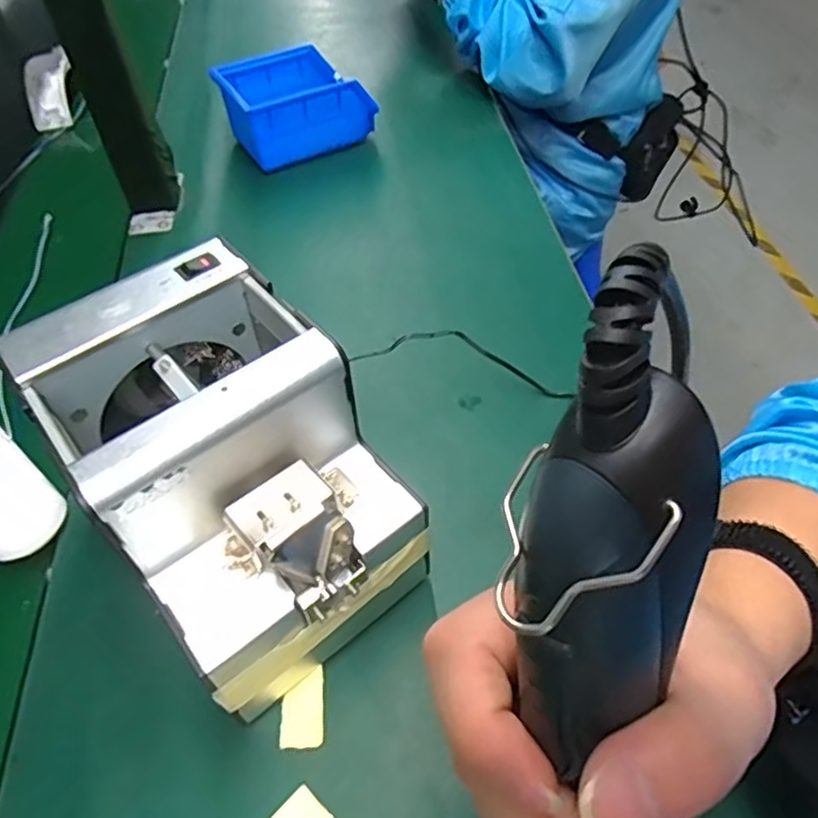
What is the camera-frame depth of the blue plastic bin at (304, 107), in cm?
68.6
